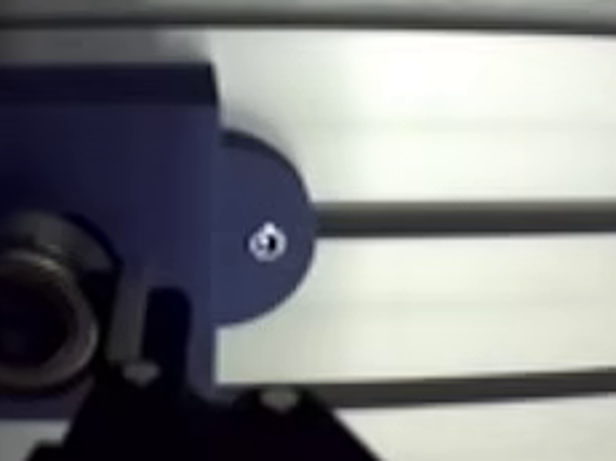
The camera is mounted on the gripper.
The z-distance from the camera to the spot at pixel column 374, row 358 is 25.4 centimeters.
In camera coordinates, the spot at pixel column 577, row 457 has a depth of 28.0 centimeters.
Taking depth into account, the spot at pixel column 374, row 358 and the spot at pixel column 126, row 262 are 7.9 centimeters apart.
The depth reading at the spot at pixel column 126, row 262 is 20.2 centimeters.
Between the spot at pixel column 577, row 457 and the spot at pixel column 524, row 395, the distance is 2.9 centimeters.
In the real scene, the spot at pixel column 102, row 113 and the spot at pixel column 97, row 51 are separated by 2.4 centimeters, point to point.
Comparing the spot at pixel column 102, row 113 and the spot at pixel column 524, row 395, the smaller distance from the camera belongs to the spot at pixel column 102, row 113.
